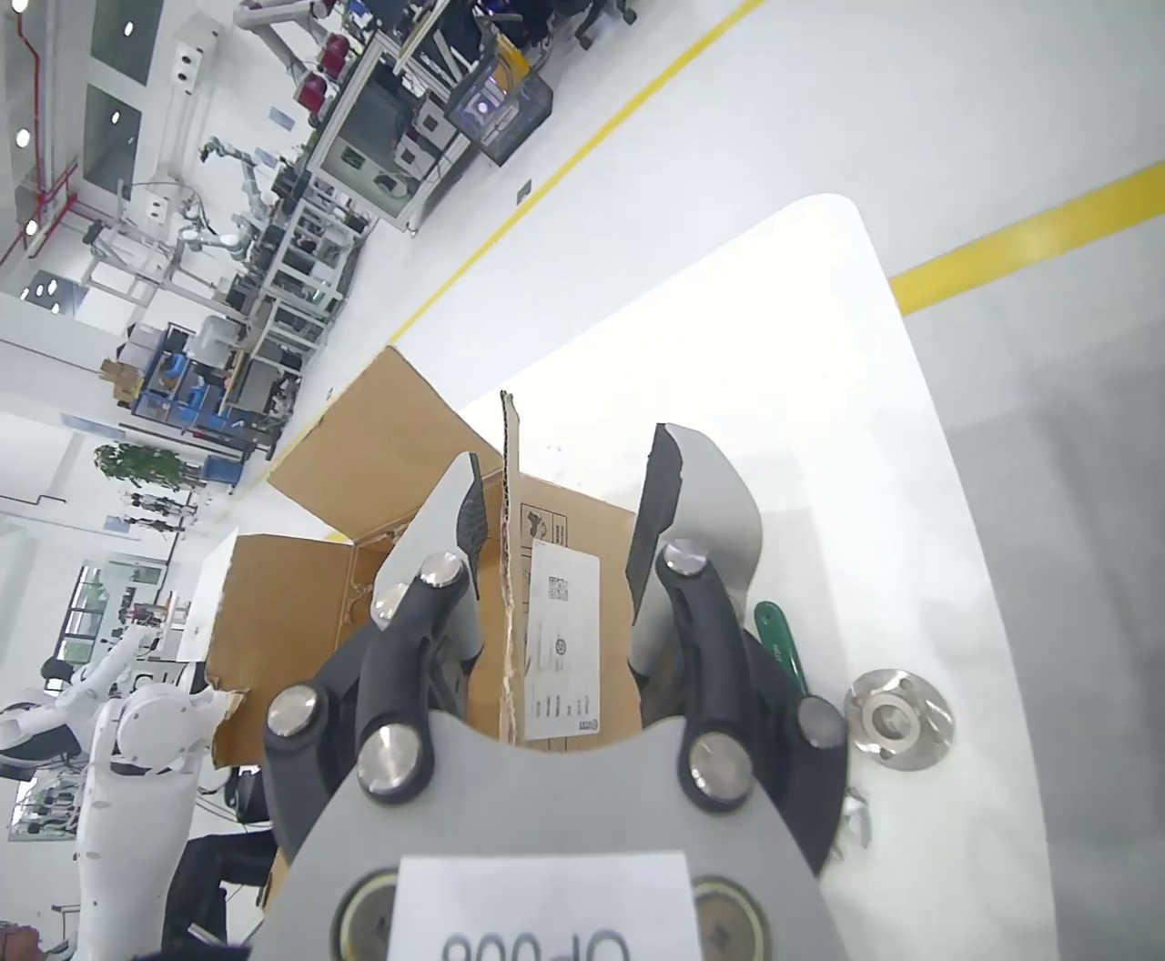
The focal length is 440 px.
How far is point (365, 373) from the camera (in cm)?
30.5
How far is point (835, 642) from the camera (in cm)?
28.3
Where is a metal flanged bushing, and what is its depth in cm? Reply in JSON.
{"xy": [899, 722], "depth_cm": 24.4}
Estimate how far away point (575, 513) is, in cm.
37.5
